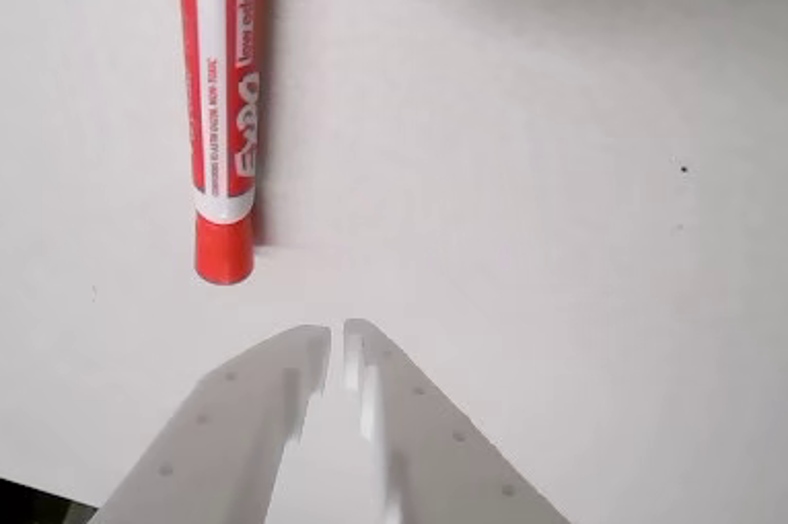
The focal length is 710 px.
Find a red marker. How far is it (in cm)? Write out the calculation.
Location: (225, 50)
Endpoints: (183, 60), (257, 58)
Span in the image = √((257 - 183)² + (60 - 58)²) = 74 px
Real span ≈ 1.7 cm
Distance from the camera = focal length · real span / span in the image = 710 · 1.7 / 74 = 16.3 cm
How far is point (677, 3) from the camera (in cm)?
14.7
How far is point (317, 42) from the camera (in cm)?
17.1
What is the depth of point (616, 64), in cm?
15.8
